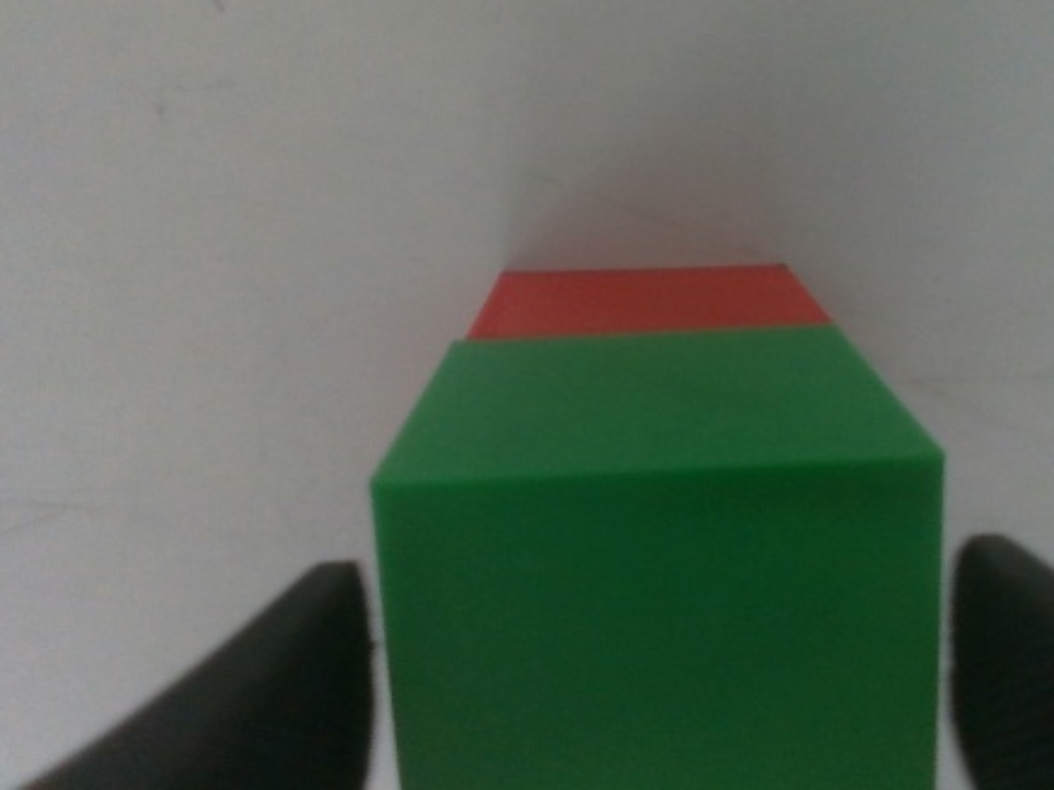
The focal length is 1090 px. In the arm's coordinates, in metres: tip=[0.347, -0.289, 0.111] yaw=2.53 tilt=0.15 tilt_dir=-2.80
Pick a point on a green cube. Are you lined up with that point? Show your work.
Green cube: at (663, 552)
Going straight down, the gripper lands at: (673, 640)
Gap right in the picture ≈ -0.003 m
Gap up in the picture ≈ 0.018 m
Picture right, in the arm's axes = (cos(yaw), sin(yaw)) = (cos(2.53), sin(2.53)) = (-0.819, 0.574)
Picture up, in the arm's axes = (-sin(yaw), cos(yaw)) = (-0.574, -0.819)
Move = gap right × picture right + gap up × picture up = -0.003 × (-0.819, 0.574) + 0.018 × (-0.574, -0.819) = (-0.008, -0.016) m
Target = tip + move = (0.347, -0.289) + (-0.008, -0.016) = (0.339, -0.305) m
Distance to move = √((-0.008)² + (-0.016)²) = 0.018 m
Lined up (within 0.02 m)? 0.018 < 0.02, so yes
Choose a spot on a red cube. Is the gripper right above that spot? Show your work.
Red cube: at (644, 303)
Going straight down, the gripper lands at: (673, 640)
Gap right in the picture ≈ 0.002 m
Gap up in the picture ≈ 0.027 m
Picture right, in the arm's axes = (cos(yaw), sin(yaw)) = (cos(2.53), sin(2.53)) = (-0.819, 0.574)
Picture up, in the arm's axes = (-sin(yaw), cos(yaw)) = (-0.574, -0.819)
Move = gap right × picture right + gap up × picture up = 0.002 × (-0.819, 0.574) + 0.027 × (-0.574, -0.819) = (-0.017, -0.021) m
Target = tip + move = (0.347, -0.289) + (-0.017, -0.021) = (0.330, -0.310) m
Distance to move = √((-0.017)² + (-0.021)²) = 0.027 m
Lined up (within 0.02 m)? 0.027 ≥ 0.02, so no
